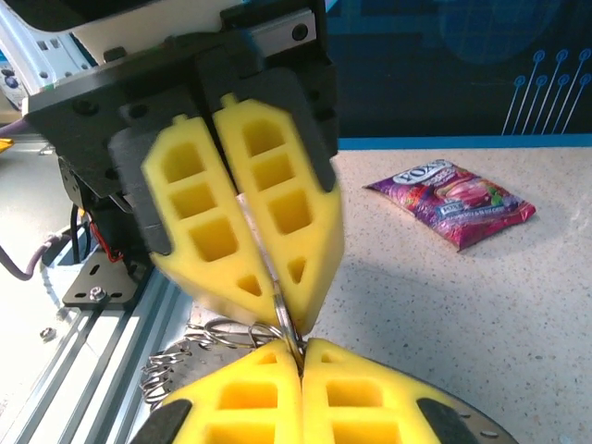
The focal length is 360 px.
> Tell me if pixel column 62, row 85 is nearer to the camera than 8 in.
yes
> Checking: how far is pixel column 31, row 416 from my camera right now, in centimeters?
26.2 cm
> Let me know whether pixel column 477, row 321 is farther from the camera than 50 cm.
no
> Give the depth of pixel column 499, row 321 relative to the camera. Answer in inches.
12.6 in
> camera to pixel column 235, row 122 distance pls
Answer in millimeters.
103 mm
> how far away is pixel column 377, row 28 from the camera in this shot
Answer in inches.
22.2 in
